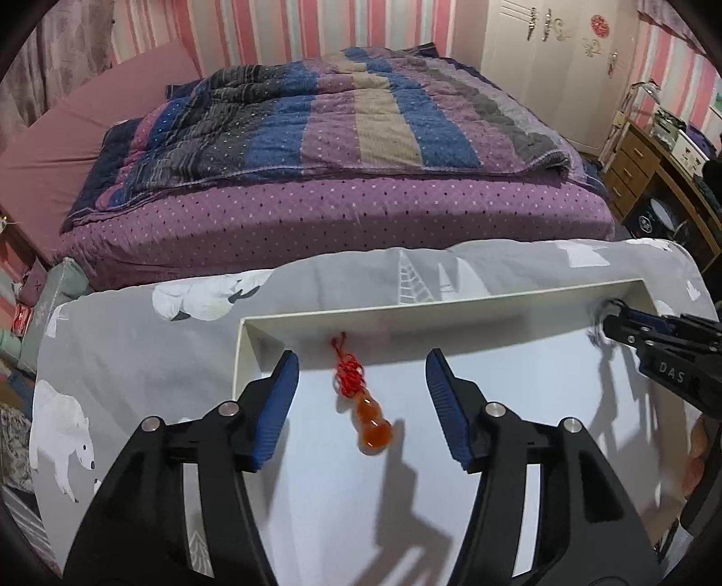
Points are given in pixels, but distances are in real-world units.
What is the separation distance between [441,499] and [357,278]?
15.4cm

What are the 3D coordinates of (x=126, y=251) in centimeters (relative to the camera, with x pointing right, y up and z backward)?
(-74.0, 11.6, -64.7)

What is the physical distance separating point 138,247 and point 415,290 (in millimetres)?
860

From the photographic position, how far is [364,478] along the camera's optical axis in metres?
0.13

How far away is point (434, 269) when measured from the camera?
0.635 feet

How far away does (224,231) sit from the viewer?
0.66 metres

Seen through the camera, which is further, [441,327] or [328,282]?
[328,282]

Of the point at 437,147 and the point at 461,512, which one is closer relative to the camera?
the point at 461,512

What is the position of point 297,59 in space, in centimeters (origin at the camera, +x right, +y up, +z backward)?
(-52.2, 190.0, -169.9)

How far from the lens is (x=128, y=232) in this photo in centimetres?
64.4

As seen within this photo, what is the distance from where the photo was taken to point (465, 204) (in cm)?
66.9

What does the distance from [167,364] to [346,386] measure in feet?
0.41

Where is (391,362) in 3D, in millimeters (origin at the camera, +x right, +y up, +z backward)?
(19, -45, -163)

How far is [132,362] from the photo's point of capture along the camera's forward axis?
153mm

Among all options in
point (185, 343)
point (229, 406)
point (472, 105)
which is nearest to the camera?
point (229, 406)

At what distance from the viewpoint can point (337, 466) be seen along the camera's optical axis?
130 mm

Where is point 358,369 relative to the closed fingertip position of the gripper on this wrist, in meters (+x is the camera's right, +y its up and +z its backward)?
(0.000, -0.011, -0.022)

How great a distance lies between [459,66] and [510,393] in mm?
2132

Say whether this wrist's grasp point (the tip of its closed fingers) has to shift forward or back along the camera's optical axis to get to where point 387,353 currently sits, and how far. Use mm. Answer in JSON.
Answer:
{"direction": "forward", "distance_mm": 34}

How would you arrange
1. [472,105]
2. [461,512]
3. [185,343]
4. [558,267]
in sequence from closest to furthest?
[461,512]
[185,343]
[558,267]
[472,105]

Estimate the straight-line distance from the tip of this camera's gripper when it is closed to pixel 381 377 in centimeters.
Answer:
3.6

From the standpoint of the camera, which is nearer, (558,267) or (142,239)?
(558,267)

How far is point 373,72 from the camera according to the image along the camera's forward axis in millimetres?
1150

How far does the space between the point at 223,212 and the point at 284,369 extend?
0.69 meters

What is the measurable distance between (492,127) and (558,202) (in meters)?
0.34

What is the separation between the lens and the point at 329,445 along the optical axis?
13.7cm

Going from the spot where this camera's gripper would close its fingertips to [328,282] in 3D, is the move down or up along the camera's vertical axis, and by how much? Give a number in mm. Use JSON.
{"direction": "up", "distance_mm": 38}
